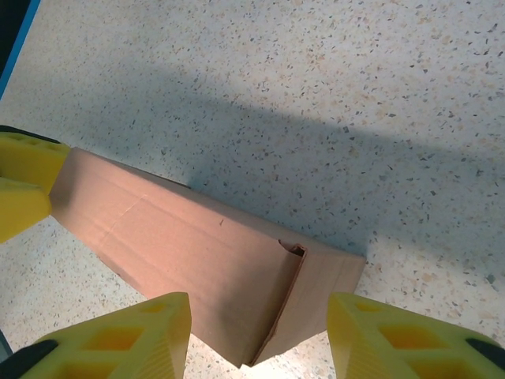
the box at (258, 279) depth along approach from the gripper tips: 0.7cm.
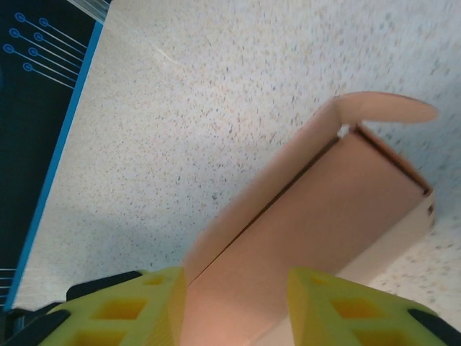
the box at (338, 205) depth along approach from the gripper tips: 3.5cm.
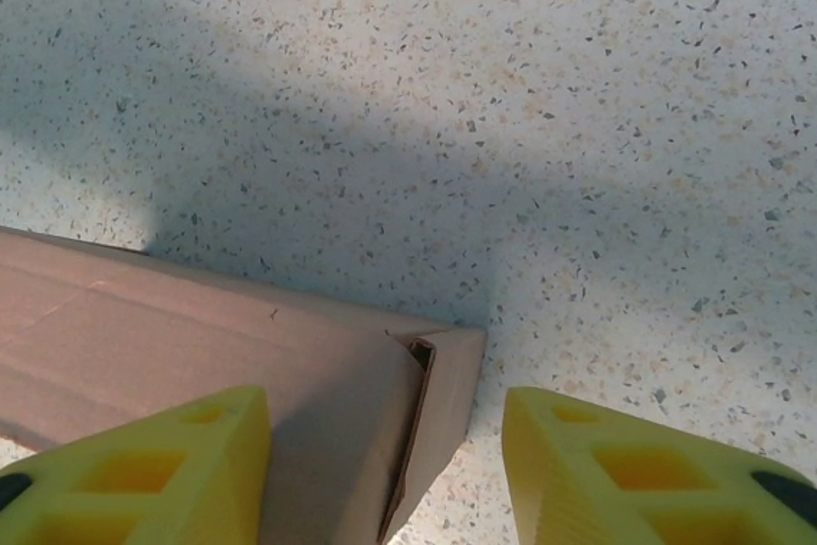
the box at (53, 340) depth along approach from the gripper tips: 2.5cm.
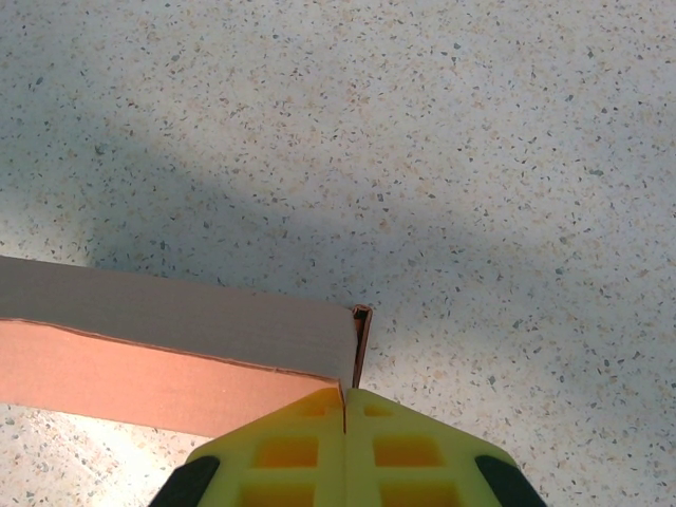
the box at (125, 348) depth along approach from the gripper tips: 0.8cm.
